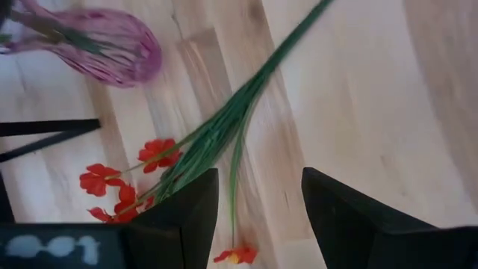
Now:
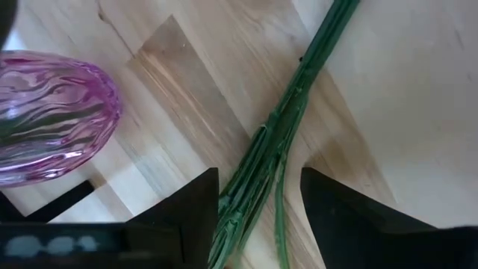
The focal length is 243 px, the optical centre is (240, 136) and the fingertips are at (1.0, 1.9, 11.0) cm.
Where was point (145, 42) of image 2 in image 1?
[192, 35]
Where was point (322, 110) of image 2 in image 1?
[276, 93]
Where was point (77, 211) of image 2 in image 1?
[69, 148]
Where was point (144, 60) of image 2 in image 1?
[188, 44]
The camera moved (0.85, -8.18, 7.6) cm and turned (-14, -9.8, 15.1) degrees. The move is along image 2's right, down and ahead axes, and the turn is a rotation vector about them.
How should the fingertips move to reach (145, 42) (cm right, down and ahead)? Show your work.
In image 1: (192, 35)
Lens distortion: small
Corrected for the turn = (192, 35) rotated by (14, 9.8, -15.1) degrees = (195, -26)
Shift in y = -26 - 42 = -68 px
Pixels from centre = -26 - 136 = -162 px
Depth = (focal length * move down - pixels from centre * move ahead) / shift = (243 * (-8.18) - (-162) * 7.6) / (-68) = (-1987.74 - (-1231.2)) / (-68) = -756.54 / (-68) = 11.1 cm
Right of the camera = (x - centre x) * depth / focal length = (145 - 240) * 11.1 / 243 = -4.3 cm
Down from the camera = (y - centre y) * depth / focal length = (42 - 136) * 11.1 / 243 = -4.3 cm
From the fingertips = (right, down, depth) - fingertips = (-4.3, -4.3, 11.1) - (1.0, 1.9, 11.0) = (-5.3, -6.2, 0.1) cm
Between the fingers? no
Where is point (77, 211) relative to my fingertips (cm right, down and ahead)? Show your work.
In image 1: (69, 148)
Lens distortion: small
Corrected for the turn = (69, 148) rotated by (14, 9.8, -15.1) degrees = (126, 125)
Shift in y = 125 - 211 = -86 px
Pixels from centre = 125 - 136 = -11 px
Depth = (focal length * move down - pixels from centre * move ahead) / shift = (243 * (-8.18) - (-11) * 7.6) / (-86) = (-1987.74 - (-83.6)) / (-86) = -1904.14 / (-86) = 22.1 cm
Right of the camera ~ -15.0 cm
Down from the camera ~ 6.9 cm
From the fingertips = (right, down, depth) - fingertips = (-15.0, 6.9, 22.1) - (1.0, 1.9, 11.0) = (-16.0, 5.0, 11.1) cm
Between the fingers? no
